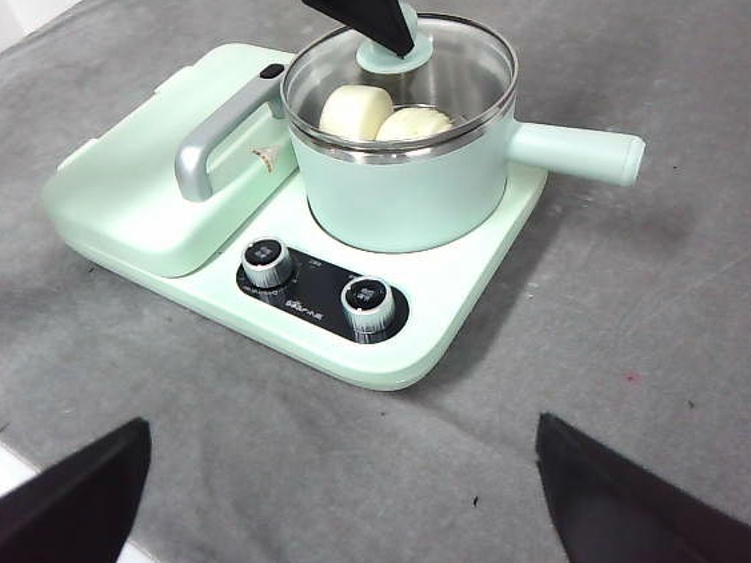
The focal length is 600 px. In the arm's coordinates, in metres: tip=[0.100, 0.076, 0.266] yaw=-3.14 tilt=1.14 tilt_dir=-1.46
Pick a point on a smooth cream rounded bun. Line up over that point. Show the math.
Smooth cream rounded bun: pixel (355, 111)
Spot straight below the gripper: below the picture
Offset right in the picture ≈ -0.016 m
Offset up in the picture ≈ 0.321 m
Picture right, in the arm's axes = (cos(yaw), sin(yaw)) = (cos(-3.14), sin(-3.14)) = (-1.000, -0.002)
Picture up, in the arm's axes = (-sin(yaw), cos(yaw)) = (0.002, -1.000)
Move = offset right × picture right + offset up × picture up = -0.016 × (-1.000, -0.002) + 0.321 × (0.002, -1.000) = (0.017, -0.321) m
Goal = tip + move = (0.100, 0.076) + (0.017, -0.321) = (0.117, -0.245) m
Distance to move = √(0.017² + (-0.321)²) = 0.321 m
Lined up to begin with (within 0.02 m)? 0.321 ≥ 0.02, so no
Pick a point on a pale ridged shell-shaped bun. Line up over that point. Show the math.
Pale ridged shell-shaped bun: pixel (415, 123)
Spot straight below the gripper: below the picture
Offset right in the picture ≈ 0.024 m
Offset up in the picture ≈ 0.304 m
Picture right, in the arm's axes = (cos(yaw), sin(yaw)) = (cos(-3.14), sin(-3.14)) = (-1.000, -0.002)
Picture up, in the arm's axes = (-sin(yaw), cos(yaw)) = (0.002, -1.000)
Move = offset right × picture right + offset up × picture up = 0.024 × (-1.000, -0.002) + 0.304 × (0.002, -1.000) = (-0.023, -0.304) m
Goal = tip + move = (0.100, 0.076) + (-0.023, -0.304) = (0.077, -0.228) m
Distance to move = √((-0.023)² + (-0.304)²) = 0.305 m
Lined up to begin with (within 0.02 m)? 0.305 ≥ 0.02, so no
